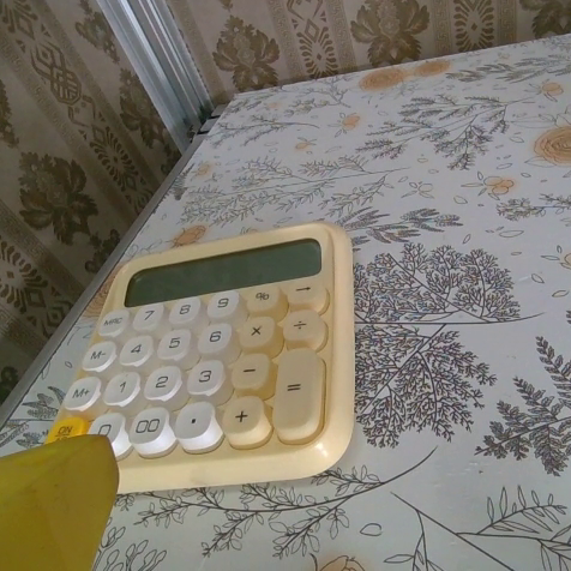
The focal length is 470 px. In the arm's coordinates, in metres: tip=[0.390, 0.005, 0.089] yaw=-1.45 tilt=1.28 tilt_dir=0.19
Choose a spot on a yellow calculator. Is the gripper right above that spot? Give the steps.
Yellow calculator: at (222, 356)
Where the gripper would land: (404, 565)
Error right in the image ≈ -0.063 m
Error up in the image ≈ 0.072 m
Image right, in the arm's axes = (cos(yaw), sin(yaw)) = (cos(-1.45), sin(-1.45)) = (0.121, -0.993)
Image up, in the arm's axes = (-sin(yaw), cos(yaw)) = (0.993, 0.121)
Move = error right · image right + error up · image up = -0.063 · (0.121, -0.993) + 0.072 · (0.993, 0.121) = (0.064, 0.071) m
Goal = tip + move = (0.390, 0.005) + (0.064, 0.071) = (0.454, 0.076) m
Length of the move = √(0.064² + 0.071²) = 0.096 m
Lined up (within 0.02 m)? 0.096 ≥ 0.02, so no
